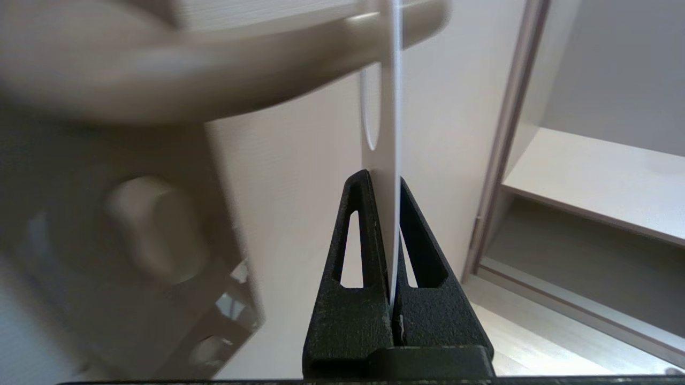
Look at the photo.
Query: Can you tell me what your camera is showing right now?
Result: My black gripper fingers are around a thin, pale, upright piece, with a blurry beige curved bar close to the camera and pale shelving on the right.
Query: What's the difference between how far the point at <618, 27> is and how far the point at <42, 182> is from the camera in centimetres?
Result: 83.0
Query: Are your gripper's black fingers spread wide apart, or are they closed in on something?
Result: They are closed in on a thin, pale, upright piece.
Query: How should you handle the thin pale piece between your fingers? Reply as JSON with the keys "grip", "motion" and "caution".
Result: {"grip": "light but steady, pinching its flat sides", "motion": "slow and straight, without twisting", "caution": "avoid bending it or knocking the curved bar nearby"}
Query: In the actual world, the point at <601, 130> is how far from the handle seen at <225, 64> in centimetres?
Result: 134.2
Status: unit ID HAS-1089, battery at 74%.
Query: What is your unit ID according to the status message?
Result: My unit ID is HAS-1089.
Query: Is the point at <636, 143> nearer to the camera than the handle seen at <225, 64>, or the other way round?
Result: handle seen at <225, 64>
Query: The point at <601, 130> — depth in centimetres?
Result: 110.4
